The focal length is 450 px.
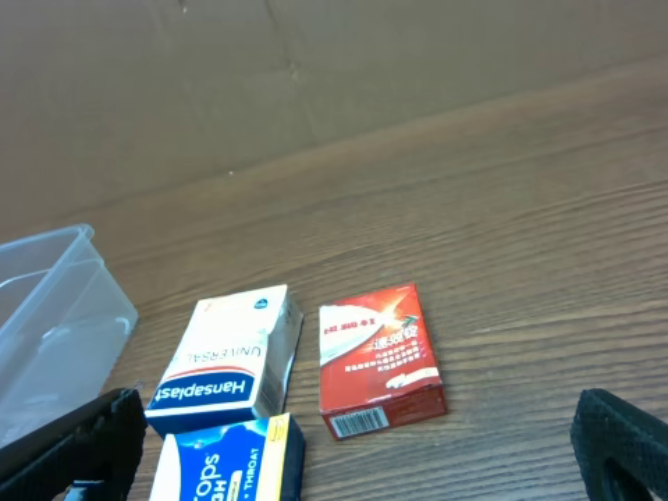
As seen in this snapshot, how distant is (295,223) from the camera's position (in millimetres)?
475

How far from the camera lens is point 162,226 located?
1.876 feet

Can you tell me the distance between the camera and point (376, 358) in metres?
0.265

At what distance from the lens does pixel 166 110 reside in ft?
1.997

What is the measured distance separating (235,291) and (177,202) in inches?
10.02

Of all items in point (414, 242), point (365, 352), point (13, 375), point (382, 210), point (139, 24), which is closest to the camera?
point (365, 352)

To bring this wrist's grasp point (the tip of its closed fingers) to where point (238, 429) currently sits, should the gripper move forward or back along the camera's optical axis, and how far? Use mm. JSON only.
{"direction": "forward", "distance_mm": 154}

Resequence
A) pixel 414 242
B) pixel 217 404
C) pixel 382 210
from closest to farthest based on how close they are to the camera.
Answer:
1. pixel 217 404
2. pixel 414 242
3. pixel 382 210

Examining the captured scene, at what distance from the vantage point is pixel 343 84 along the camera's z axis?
1.882ft

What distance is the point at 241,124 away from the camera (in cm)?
61.3

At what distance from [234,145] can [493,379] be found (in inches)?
19.09

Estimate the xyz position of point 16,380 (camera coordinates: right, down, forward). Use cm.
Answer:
(-20.3, 8.3, 29.5)

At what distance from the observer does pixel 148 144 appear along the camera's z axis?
0.636 meters

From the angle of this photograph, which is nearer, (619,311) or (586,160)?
(619,311)

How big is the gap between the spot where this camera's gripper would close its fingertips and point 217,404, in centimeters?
17.6

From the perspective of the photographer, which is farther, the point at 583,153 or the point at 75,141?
the point at 75,141

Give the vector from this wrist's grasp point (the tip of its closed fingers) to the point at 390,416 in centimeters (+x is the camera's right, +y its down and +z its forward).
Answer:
(2.8, 5.9, 15.8)

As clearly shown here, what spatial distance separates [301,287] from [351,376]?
142 mm

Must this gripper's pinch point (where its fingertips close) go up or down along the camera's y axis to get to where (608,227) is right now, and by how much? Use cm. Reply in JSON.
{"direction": "up", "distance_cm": 5.2}

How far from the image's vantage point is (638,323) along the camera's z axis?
0.261 metres

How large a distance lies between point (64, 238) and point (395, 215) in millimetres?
290

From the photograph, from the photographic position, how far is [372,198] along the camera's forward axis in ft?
1.533

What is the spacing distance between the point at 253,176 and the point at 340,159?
0.120 meters

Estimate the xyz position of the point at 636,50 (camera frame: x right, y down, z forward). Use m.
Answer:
(0.362, -0.239, 0.520)

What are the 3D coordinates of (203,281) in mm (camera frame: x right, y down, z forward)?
(-126, 30, 443)

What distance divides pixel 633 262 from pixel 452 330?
0.132 meters

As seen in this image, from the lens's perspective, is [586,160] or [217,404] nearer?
[217,404]
